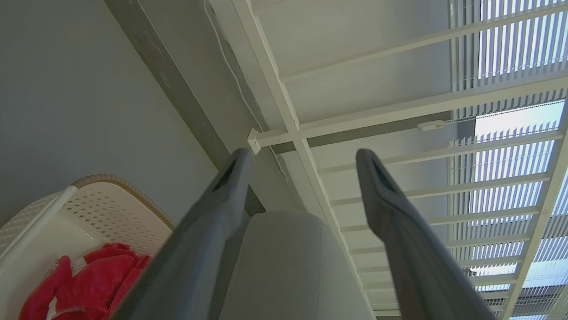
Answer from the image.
If you stretched a string from pixel (496, 292) straight to pixel (133, 23), how long would it be in cm? Return JSON. Answer: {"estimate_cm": 208.4}
camera to pixel (45, 311) distance pls
Report lengths in cm. Return JSON. Answer: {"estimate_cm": 34.7}
Estimate the real-world distance between pixel (327, 148) and pixel (276, 78). Report lengths in cm. Return JSON. Answer: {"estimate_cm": 47.7}
Estimate how far from the lens pixel (327, 148) is. Report lengths in cm. Return JSON. Answer: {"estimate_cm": 112.3}
Which one is farther, camera-wise: pixel (133, 23) or pixel (220, 112)? Return JSON. Answer: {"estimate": "pixel (220, 112)"}
How far does pixel (496, 292) lie from the point of view of this shot in cm? Return JSON. Answer: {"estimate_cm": 148.2}
